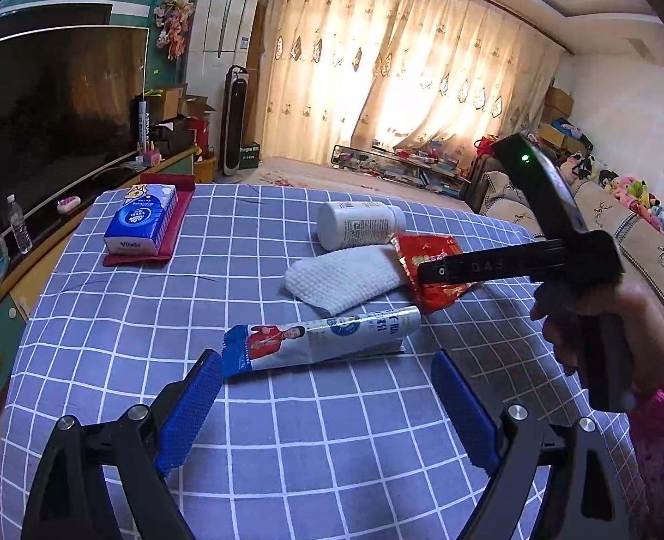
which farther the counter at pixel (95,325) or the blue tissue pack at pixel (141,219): The blue tissue pack
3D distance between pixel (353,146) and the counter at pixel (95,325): 2712 mm
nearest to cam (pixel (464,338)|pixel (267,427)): Pixel (267,427)
